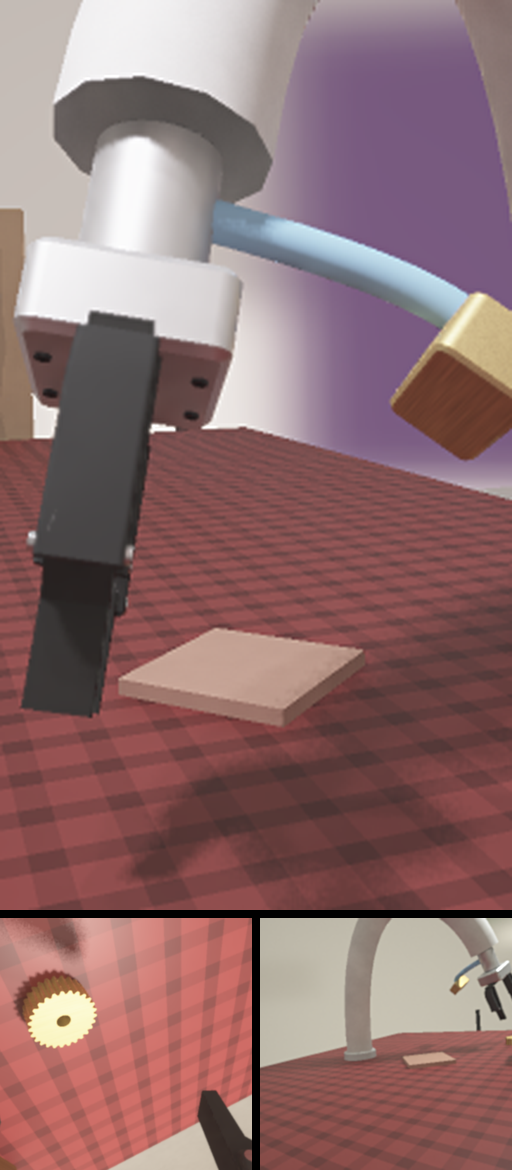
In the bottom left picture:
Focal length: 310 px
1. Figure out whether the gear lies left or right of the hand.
left
